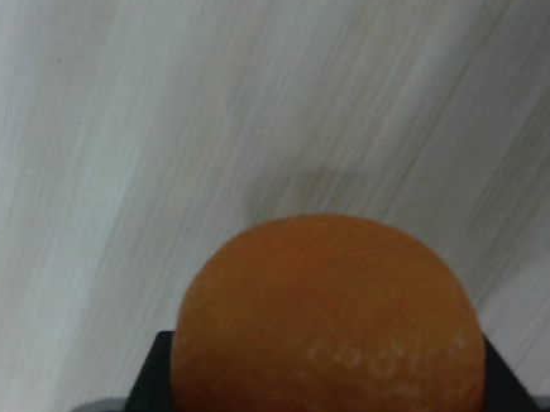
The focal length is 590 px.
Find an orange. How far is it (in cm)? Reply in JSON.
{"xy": [330, 329], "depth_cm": 11.3}
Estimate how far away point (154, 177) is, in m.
0.18
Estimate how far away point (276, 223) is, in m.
0.15
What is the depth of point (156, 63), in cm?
16.7
